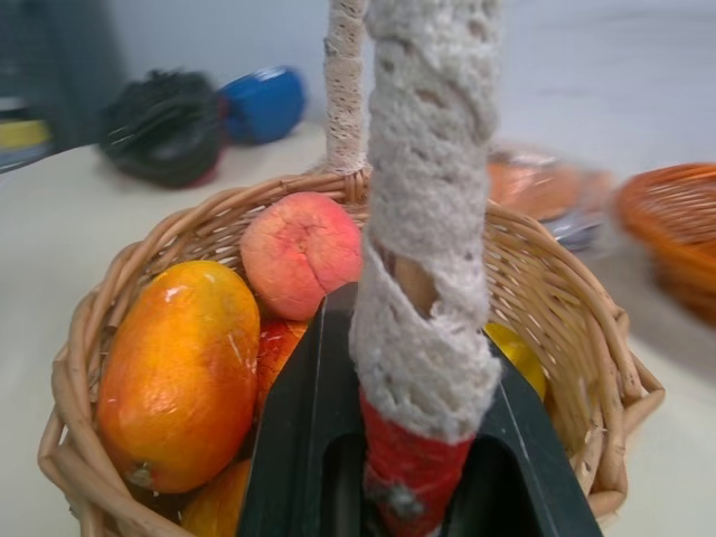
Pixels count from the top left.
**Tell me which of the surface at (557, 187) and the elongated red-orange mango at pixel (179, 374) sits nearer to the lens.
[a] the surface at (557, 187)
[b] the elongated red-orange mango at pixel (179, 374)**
[b]

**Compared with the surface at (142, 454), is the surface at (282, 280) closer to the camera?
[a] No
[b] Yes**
[a]

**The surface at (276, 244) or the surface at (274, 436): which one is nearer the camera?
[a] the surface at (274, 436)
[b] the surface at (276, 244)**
[a]

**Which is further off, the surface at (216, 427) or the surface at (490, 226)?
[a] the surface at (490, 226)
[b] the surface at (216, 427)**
[a]

